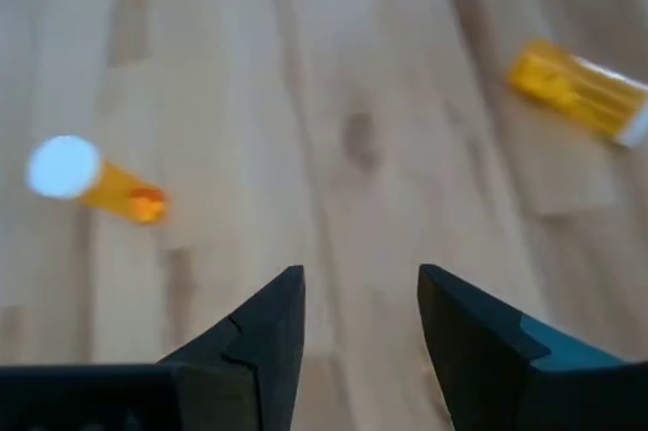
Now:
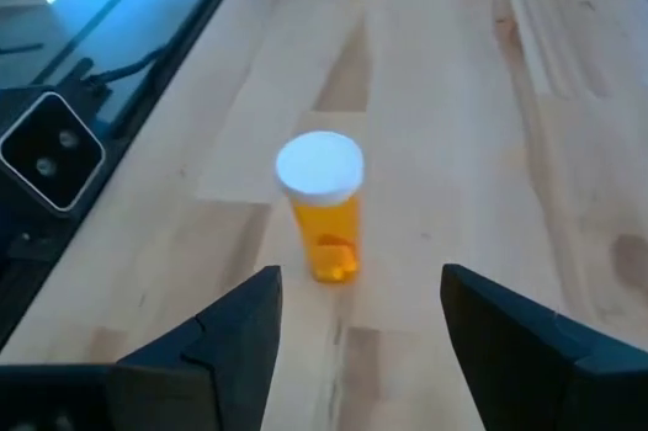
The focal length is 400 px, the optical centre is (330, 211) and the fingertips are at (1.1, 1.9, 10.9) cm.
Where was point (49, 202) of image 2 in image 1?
out of view
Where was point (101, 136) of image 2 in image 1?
out of view
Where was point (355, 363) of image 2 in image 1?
[176, 274]
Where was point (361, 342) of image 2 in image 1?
[177, 259]
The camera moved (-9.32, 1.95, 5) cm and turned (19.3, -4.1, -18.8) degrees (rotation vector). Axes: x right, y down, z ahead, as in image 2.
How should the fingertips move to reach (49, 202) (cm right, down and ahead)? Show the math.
Match in image 1: out of view, so can't triangulate
Estimated depth ≈ 17.9 cm
Right of the camera = (x - centre x) * depth / focal length = (49 - 330) * 17.9 / 400 = -12.6 cm
Down from the camera = (y - centre y) * depth / focal length = (202 - 211) * 17.9 / 400 = -0.4 cm
From the fingertips = (right, down, depth) - fingertips = (-12.6, -0.4, 17.9) - (1.1, 1.9, 10.9) = (-13.7, -2.3, 7.0) cm
Between the fingers? no
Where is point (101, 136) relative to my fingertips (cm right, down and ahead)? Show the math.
Match in image 1: out of view, so can't triangulate
Estimated depth ≈ 22.3 cm
Right of the camera = (x - centre x) * depth / focal length = (101 - 330) * 22.3 / 400 = -12.8 cm
Down from the camera = (y - centre y) * depth / focal length = (136 - 211) * 22.3 / 400 = -4.2 cm
From the fingertips = (right, down, depth) - fingertips = (-12.8, -4.2, 22.3) - (1.1, 1.9, 10.9) = (-13.9, -6.1, 11.4) cm
Between the fingers? no
